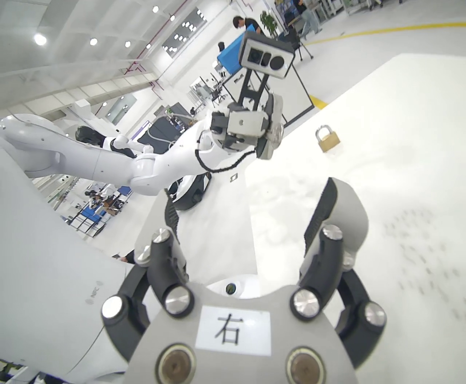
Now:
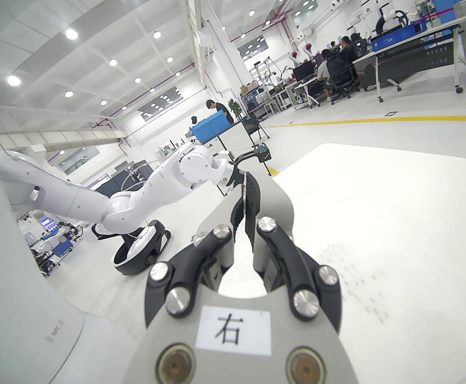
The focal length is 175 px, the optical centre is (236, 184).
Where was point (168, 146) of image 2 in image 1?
[199, 83]
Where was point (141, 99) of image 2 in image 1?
[163, 32]
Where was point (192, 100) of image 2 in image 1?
[218, 21]
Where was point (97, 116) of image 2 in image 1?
[125, 61]
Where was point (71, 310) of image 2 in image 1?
[112, 266]
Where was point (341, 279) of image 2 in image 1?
[421, 264]
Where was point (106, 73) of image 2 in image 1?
[123, 8]
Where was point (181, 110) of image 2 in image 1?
[206, 37]
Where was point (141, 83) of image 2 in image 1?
[160, 12]
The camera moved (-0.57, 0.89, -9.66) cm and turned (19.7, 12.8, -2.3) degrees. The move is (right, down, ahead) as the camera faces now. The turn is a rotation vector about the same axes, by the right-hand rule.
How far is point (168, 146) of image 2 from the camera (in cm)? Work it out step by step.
In image 1: (199, 83)
Lens distortion: small
Without the rotation = (199, 83) rotated by (-19.7, -12.8, 2.3) degrees = (166, 146)
Disparity in x = 166 - 168 = -2 px, too small to triangulate
Depth ≈ 603.0 cm
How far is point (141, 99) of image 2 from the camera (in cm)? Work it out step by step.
In image 1: (163, 32)
Lens distortion: too large to triangulate
Depth ≈ 583.9 cm
